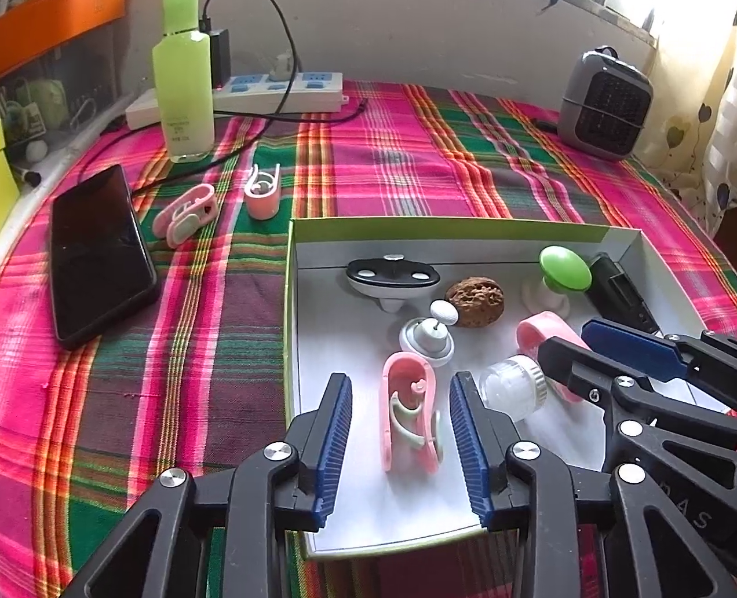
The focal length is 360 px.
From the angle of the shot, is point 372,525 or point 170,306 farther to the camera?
point 170,306

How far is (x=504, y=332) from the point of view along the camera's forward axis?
177 mm

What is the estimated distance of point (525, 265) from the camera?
20.9cm

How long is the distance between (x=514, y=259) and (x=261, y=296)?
0.150 metres

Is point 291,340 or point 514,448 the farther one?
point 291,340

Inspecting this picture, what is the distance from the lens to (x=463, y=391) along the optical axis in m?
0.105

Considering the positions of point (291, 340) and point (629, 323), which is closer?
point (291, 340)

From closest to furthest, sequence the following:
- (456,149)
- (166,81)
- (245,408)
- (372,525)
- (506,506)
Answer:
(506,506)
(372,525)
(245,408)
(166,81)
(456,149)

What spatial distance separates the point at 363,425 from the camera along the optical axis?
14.3 centimetres

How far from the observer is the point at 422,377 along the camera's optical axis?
0.143 meters

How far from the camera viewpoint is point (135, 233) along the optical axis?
18.9cm

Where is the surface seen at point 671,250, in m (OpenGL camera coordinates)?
(0.292, 0.047, -0.252)

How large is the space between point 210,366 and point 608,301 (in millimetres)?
224

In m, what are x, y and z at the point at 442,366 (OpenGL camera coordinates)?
(0.035, -0.032, -0.163)

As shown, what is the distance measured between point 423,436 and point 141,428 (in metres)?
0.124

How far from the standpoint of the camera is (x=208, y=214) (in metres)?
0.214

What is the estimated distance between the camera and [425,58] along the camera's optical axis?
0.456 meters

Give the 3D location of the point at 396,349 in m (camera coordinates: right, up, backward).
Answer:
(0.013, -0.024, -0.166)

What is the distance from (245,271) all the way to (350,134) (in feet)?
0.593

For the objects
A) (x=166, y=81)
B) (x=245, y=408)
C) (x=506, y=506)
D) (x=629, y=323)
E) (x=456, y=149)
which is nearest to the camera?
(x=506, y=506)

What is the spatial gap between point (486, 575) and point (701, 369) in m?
0.129

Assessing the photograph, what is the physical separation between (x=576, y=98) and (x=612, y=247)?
23.2 cm

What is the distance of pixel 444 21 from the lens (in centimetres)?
40.9
